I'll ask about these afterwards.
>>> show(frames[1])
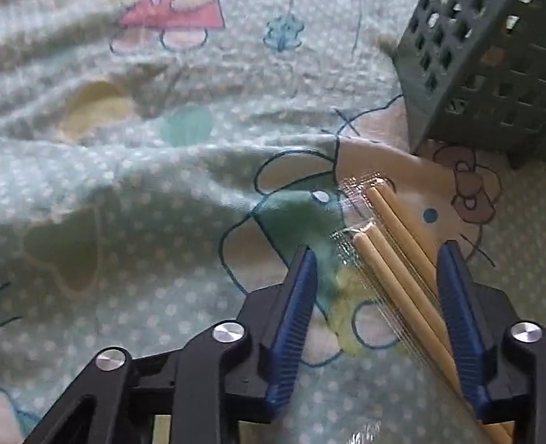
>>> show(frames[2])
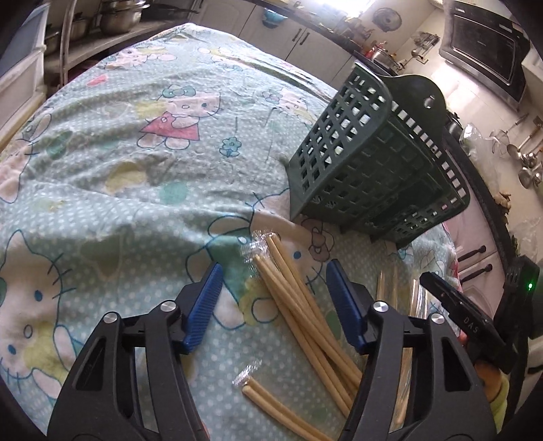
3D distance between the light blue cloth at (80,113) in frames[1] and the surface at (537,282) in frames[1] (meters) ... 0.195
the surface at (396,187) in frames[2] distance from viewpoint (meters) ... 0.141
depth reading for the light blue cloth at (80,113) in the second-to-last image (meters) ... 0.141
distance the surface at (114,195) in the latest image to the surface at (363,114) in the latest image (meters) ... 0.168
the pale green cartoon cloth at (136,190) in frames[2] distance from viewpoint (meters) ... 0.119
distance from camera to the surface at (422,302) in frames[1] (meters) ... 0.128
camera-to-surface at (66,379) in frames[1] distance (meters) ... 0.101
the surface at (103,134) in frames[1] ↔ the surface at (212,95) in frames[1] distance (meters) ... 0.047
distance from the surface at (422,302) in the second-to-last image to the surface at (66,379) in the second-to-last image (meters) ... 0.117
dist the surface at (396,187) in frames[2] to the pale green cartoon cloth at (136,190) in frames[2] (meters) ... 0.189
